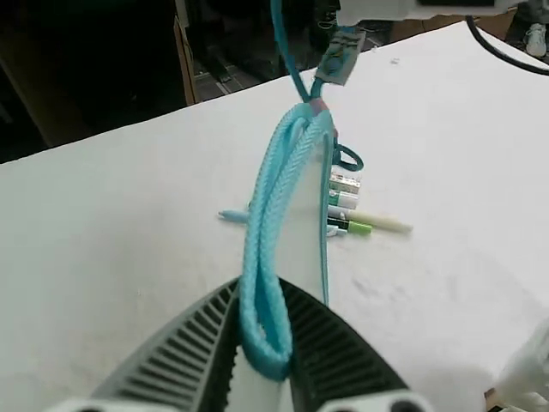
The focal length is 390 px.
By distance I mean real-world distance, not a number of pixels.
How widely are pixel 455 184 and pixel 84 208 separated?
44.3cm

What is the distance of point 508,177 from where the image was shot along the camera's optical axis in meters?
0.48

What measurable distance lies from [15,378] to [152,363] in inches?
12.52

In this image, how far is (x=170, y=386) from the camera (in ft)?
0.28

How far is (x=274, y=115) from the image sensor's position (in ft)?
1.87

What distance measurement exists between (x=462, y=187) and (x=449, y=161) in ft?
0.15

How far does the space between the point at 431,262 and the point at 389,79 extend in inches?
13.94

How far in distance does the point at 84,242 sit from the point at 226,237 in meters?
0.15

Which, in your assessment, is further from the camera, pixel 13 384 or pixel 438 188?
pixel 438 188

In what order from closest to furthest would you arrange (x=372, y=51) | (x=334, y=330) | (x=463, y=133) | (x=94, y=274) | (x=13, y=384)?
(x=334, y=330)
(x=13, y=384)
(x=94, y=274)
(x=463, y=133)
(x=372, y=51)

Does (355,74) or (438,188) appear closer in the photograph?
(438,188)

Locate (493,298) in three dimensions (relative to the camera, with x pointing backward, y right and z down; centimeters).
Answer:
(-37.4, 20.9, 8.7)

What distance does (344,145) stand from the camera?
0.53m

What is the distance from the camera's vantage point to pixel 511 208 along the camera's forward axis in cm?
44.9

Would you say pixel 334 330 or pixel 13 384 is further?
pixel 13 384

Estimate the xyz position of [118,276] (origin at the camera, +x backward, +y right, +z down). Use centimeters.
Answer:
(-39.0, -15.7, 6.9)

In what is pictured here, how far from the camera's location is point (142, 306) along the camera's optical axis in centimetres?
36.7

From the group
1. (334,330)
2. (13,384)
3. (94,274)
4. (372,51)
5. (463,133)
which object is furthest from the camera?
(372,51)

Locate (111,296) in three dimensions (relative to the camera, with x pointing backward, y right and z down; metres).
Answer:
(-0.375, -0.158, 0.086)

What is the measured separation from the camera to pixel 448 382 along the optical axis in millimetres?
324

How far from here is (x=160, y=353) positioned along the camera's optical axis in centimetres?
9.4

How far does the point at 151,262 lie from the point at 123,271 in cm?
2.8

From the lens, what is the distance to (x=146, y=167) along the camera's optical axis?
19.51 inches
